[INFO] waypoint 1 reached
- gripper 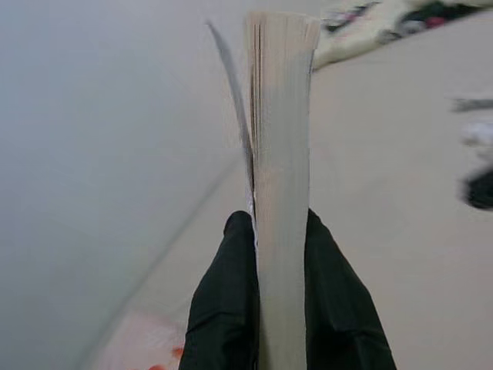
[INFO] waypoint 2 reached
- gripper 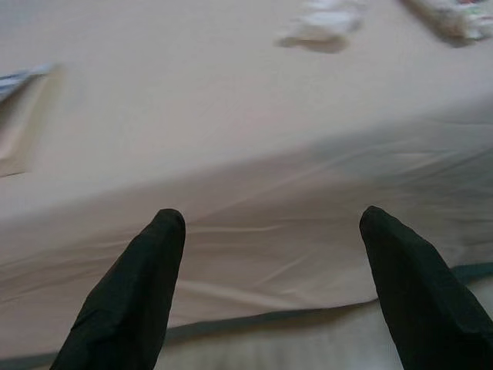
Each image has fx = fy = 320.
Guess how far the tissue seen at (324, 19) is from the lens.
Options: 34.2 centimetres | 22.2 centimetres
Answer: 34.2 centimetres
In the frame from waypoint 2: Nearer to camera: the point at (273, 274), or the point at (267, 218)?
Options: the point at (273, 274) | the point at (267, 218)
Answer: the point at (267, 218)
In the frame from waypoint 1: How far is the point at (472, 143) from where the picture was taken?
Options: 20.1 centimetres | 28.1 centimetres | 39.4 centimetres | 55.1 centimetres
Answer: 55.1 centimetres
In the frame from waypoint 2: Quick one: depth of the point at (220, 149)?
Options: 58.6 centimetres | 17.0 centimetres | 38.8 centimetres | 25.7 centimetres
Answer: 25.7 centimetres
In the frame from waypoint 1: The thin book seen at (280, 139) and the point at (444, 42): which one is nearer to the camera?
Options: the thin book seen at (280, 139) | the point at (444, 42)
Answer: the thin book seen at (280, 139)
